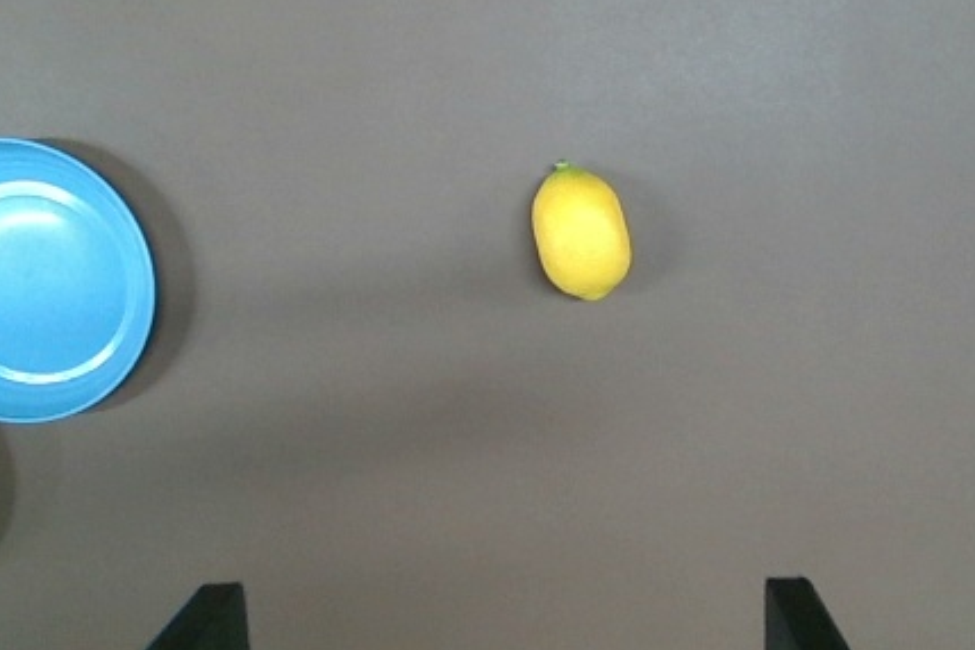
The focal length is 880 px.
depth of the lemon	21.9 in
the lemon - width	2.2 in
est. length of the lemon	3.6 in
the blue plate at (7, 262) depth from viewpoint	24.2 in
